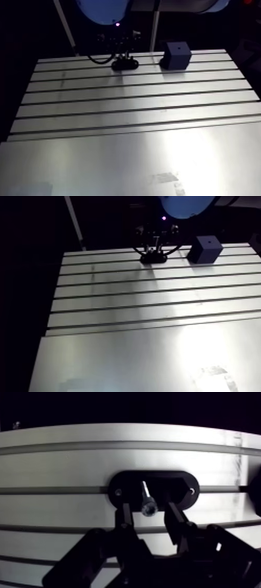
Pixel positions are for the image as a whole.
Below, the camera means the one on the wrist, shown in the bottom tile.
Q: Distance from the bolt seen at column 144, row 492 to the spot at pixel column 34, row 498? Report lengths in millimetres.
A: 131 millimeters
Q: How far from the camera would you say the bolt seen at column 144, row 492 is? Report lengths in millimetres.
A: 193 millimeters
Q: How far off is the spot at pixel column 123, row 461 from whoever took this picture? Report lengths in millimetres.
A: 217 millimeters
